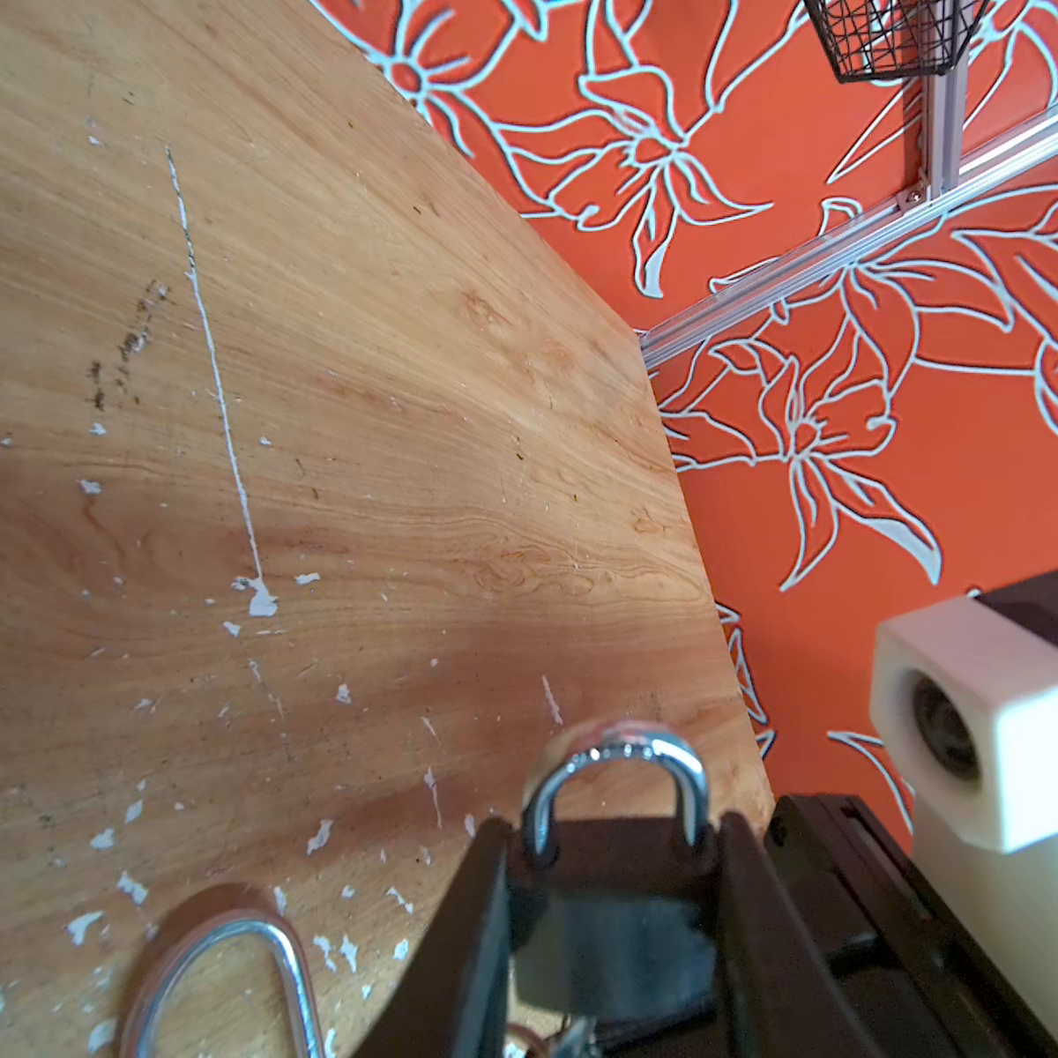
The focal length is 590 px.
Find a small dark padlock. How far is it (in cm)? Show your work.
Position in the image: (613, 883)
Endpoints: (507, 870), (716, 870)
Size in pixels = 716 − 507 = 209 px
True size ≈ 2.8 cm
Distance = focal length × true size / size in pixels = 590 × 2.8 / 209 = 7.9 cm
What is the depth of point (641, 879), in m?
0.078
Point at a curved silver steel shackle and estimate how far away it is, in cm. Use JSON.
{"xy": [601, 740], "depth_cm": 7.8}
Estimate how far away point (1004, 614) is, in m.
0.111
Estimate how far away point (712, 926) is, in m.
0.080
